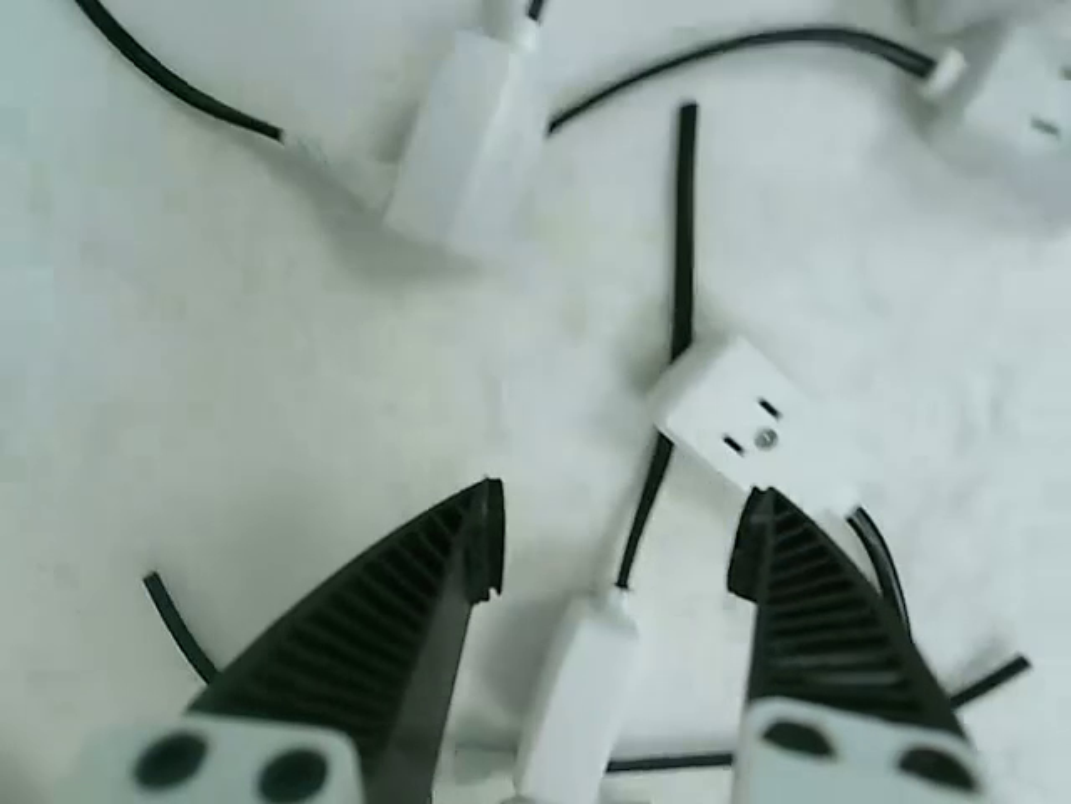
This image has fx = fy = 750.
**Question:** How much is the width of the white rectangular plastic outlet block seen at (727, 406)?
(A) 0.027 m (B) 0.054 m
**Answer:** (A)

**Question:** How far away from the viewer does the white rectangular plastic outlet block seen at (727, 406) sit?
(A) 0.336 m (B) 0.178 m
**Answer:** (B)

**Question:** Please tell me how long the white rectangular plastic outlet block seen at (727, 406) is.
(A) 0.116 m (B) 0.054 m
**Answer:** (B)

